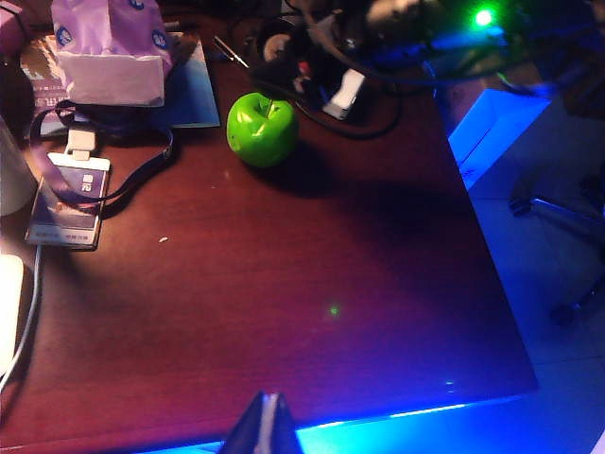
Q: depth of the blue-lanyard ID badge located at (69, 198)
(Unit: millimeters) Leave out the unit.
A: 428
Q: Tell me how far into the scene the apple located at (262, 128) sits, measured from the camera. (Unit: millimeters) Leave out the unit.
A: 451
Q: What's the z-distance of the spot at pixel (99, 75) from the camera? (Unit: millimeters) Leave out the unit.
A: 432
